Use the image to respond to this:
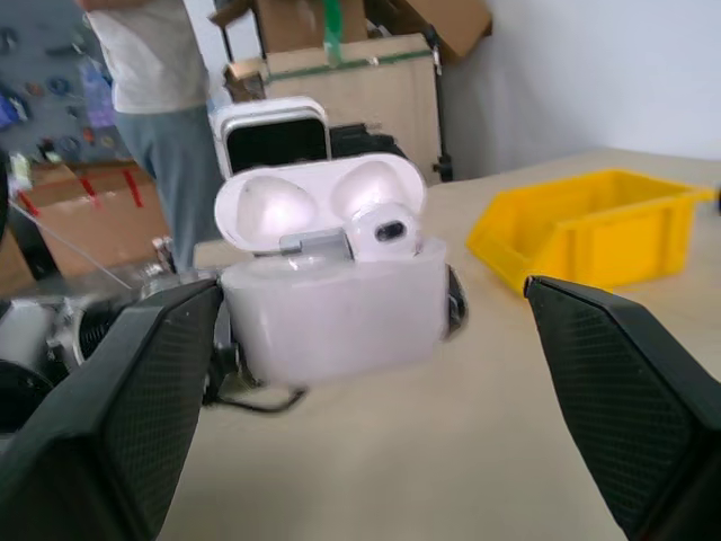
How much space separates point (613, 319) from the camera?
7.2 centimetres

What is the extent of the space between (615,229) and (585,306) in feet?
1.161

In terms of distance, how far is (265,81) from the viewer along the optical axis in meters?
1.158

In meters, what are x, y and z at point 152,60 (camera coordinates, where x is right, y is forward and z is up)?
(-0.459, 0.992, 0.475)

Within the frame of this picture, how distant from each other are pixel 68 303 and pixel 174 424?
0.276m

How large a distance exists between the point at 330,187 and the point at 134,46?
1098mm

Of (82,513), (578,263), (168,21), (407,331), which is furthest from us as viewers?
(168,21)

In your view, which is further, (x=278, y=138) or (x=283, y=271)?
(x=278, y=138)

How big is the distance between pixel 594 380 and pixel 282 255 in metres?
0.078

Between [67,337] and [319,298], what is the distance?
0.253 m

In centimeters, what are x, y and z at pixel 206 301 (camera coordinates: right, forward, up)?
(-3.0, 9.0, -0.6)

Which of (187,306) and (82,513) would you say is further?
(187,306)

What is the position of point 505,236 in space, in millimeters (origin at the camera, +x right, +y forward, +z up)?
(164, 485, 37)

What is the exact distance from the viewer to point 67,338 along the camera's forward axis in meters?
0.276

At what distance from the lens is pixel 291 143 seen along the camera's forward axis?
0.188 meters

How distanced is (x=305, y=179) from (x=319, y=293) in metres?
0.042

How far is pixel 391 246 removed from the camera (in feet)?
0.343

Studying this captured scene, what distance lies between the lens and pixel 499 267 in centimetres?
42.5

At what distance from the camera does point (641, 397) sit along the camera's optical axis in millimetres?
65

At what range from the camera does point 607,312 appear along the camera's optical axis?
74 millimetres

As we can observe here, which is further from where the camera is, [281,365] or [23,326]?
[23,326]

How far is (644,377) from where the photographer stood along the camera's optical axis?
0.064 meters

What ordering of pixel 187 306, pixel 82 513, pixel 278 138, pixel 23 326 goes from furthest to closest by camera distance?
pixel 23 326, pixel 278 138, pixel 187 306, pixel 82 513
